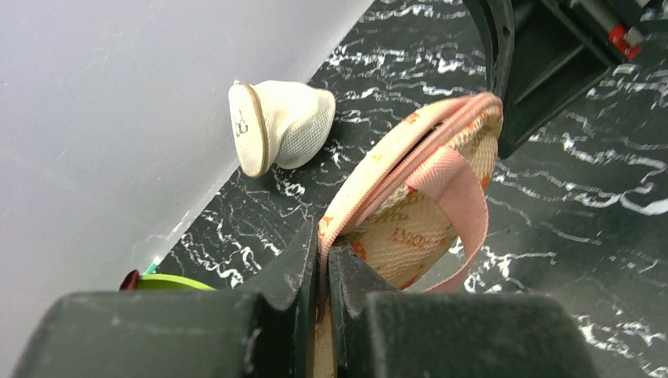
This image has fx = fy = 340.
Which is nearer to us in this shot, the point at x=508, y=56 or the point at x=141, y=249? Use a full sentence.
Of the point at x=508, y=56 and the point at x=141, y=249, the lower depth value goes to the point at x=508, y=56.
Which is nearer to us in this shot, the point at x=558, y=161 or the point at x=372, y=40? Use a full sentence.
Of the point at x=558, y=161 and the point at x=372, y=40, the lower depth value goes to the point at x=558, y=161.
Which is nearer to us in this shot, the point at x=445, y=188 or the point at x=295, y=355? Use a full sentence.
Of the point at x=445, y=188 and the point at x=295, y=355, the lower depth value goes to the point at x=295, y=355.
how far between the point at x=445, y=188 and the point at x=295, y=355
(Unit: inches) Use a full sentence.
The distance separating the point at x=445, y=188 and the point at x=295, y=355 is roughly 3.7 in.
